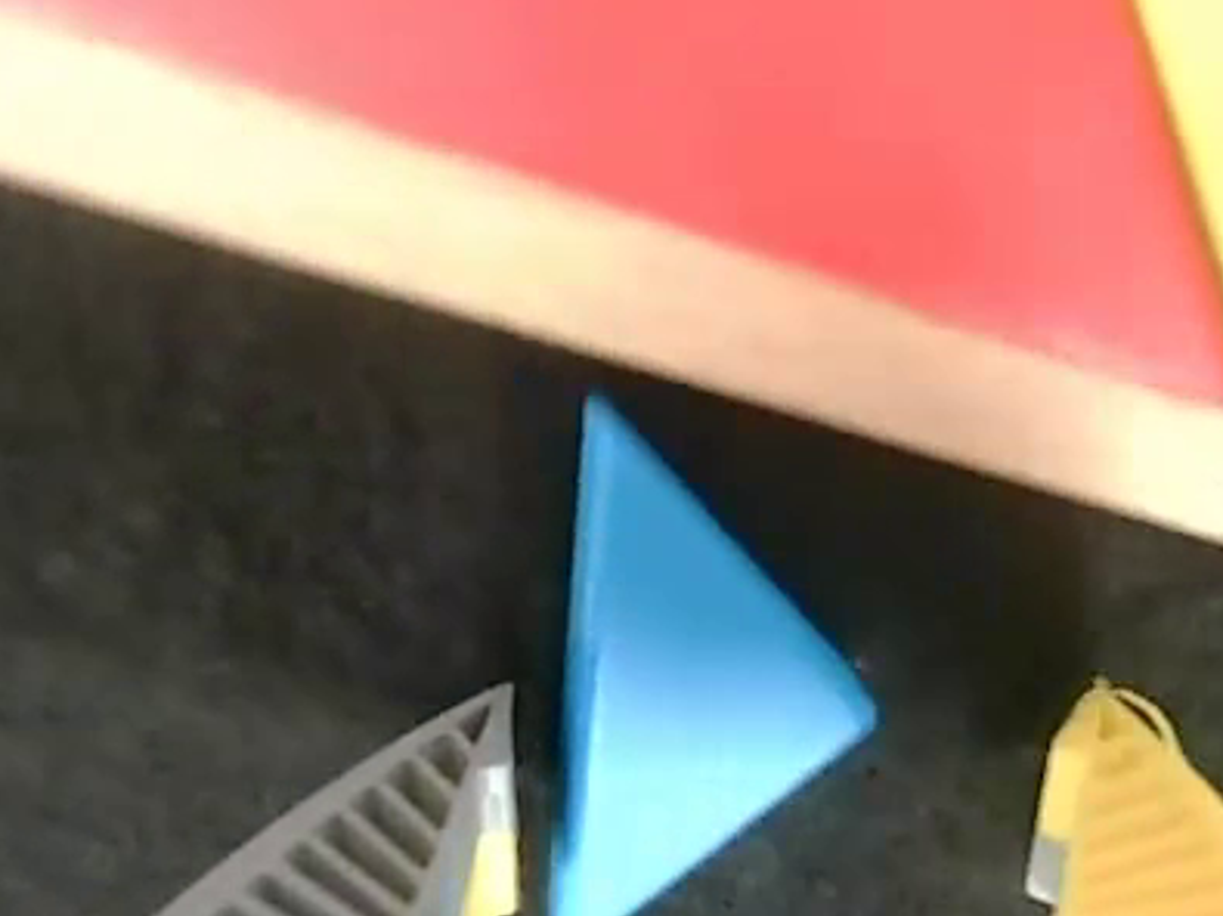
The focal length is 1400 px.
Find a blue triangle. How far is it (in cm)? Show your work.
Location: (688, 691)
Edges: (568, 676), (868, 697)
Size in pixels = sqrt((868 - 568)^2 + (697 - 676)^2) = 301 px
Physical size: about 2.5 cm
Distance from the camera = focal length * physical size / size in pixels = 1400 * 2.5 / 301 = 11.6 cm
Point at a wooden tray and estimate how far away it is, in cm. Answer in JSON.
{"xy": [580, 283], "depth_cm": 10.3}
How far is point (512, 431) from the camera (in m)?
0.112
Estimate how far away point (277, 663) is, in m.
0.122
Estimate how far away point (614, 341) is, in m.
0.105
